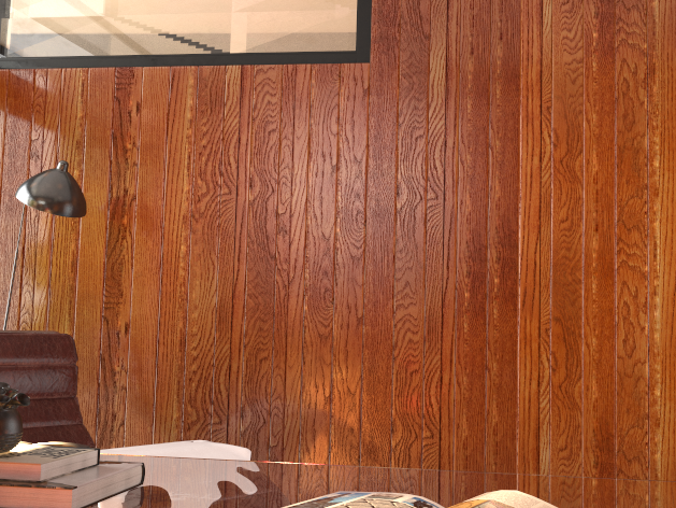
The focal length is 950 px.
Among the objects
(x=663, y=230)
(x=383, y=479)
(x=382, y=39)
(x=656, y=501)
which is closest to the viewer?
(x=656, y=501)

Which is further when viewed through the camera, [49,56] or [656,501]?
[49,56]

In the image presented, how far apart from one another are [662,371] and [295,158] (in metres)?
1.62

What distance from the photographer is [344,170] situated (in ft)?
12.3

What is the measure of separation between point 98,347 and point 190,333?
1.28 feet

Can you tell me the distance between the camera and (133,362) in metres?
3.86

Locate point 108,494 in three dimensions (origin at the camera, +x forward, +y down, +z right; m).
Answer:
(1.62, 0.40, -0.38)

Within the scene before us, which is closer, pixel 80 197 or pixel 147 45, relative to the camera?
pixel 80 197

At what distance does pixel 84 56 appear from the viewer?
13.2 ft

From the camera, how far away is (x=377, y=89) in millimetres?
3755

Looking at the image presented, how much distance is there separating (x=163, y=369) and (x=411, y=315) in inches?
39.8

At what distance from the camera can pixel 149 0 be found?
4.01 meters

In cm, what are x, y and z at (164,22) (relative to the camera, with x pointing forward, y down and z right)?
(399, -97, -72)

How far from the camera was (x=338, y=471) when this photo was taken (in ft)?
6.37

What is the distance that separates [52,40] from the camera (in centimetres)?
408

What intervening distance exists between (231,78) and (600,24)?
1475mm

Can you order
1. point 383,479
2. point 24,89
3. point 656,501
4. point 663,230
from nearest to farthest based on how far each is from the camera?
point 656,501 → point 383,479 → point 663,230 → point 24,89

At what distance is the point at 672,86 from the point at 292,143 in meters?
1.48

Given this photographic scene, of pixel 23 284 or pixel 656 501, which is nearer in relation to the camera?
pixel 656 501

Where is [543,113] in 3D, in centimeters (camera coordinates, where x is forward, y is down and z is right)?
(362, -54, 79)

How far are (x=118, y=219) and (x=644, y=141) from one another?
6.89ft

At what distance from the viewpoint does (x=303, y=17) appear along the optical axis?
387cm

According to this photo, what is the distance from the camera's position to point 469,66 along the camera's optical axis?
145 inches
